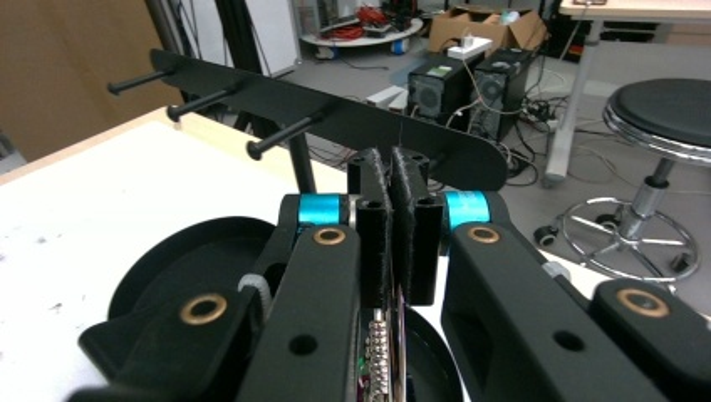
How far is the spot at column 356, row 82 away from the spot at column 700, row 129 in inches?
75.2 inches
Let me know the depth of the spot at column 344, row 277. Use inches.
2.5 inches
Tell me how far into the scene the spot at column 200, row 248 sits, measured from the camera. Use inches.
14.3 inches
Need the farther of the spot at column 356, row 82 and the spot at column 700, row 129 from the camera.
the spot at column 356, row 82
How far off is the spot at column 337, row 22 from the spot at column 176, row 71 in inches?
114.7 inches
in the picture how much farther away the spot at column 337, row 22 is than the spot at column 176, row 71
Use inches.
102.5 inches
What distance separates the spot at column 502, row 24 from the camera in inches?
85.1 inches
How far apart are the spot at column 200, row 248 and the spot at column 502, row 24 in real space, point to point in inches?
92.4 inches
